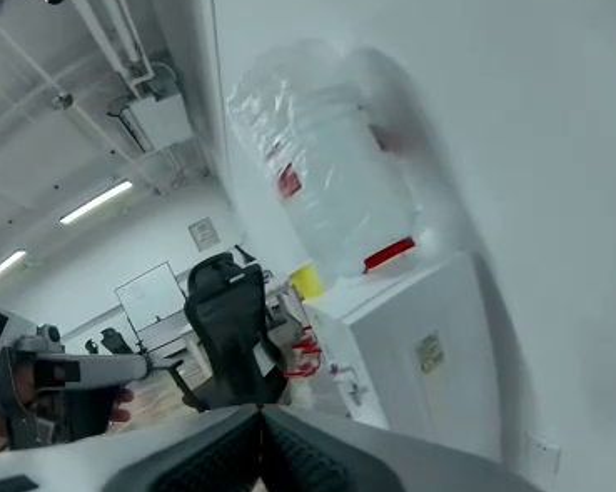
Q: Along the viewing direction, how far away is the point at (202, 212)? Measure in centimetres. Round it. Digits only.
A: 431
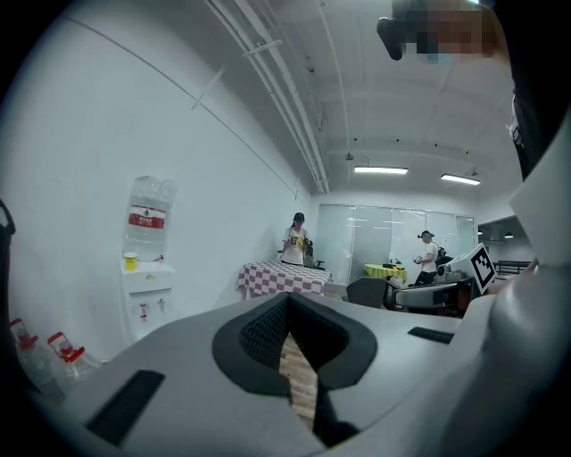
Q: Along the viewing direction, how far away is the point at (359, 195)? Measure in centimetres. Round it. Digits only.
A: 368
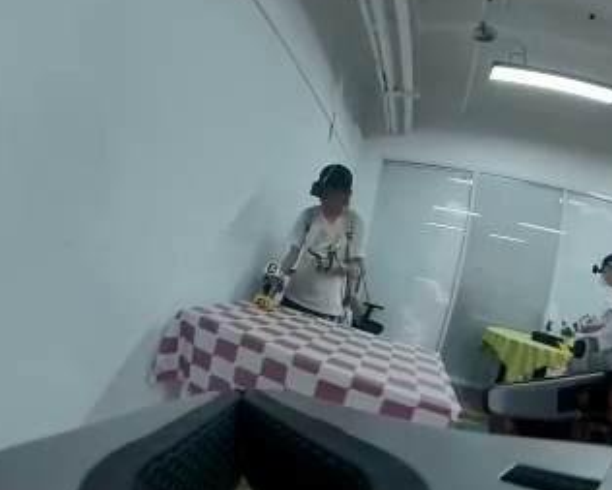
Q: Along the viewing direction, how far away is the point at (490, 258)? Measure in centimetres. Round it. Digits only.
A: 314
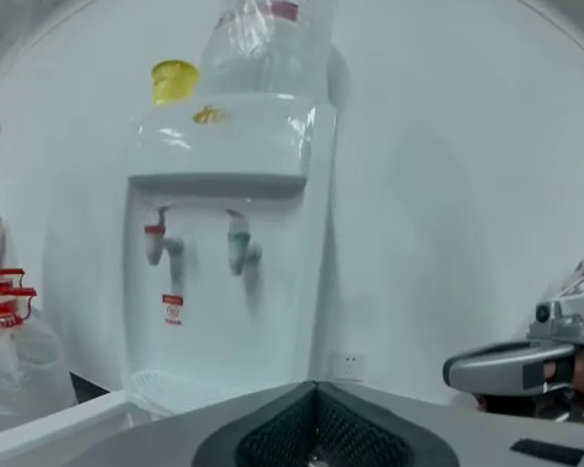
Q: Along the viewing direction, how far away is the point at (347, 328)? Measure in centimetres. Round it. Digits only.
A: 50
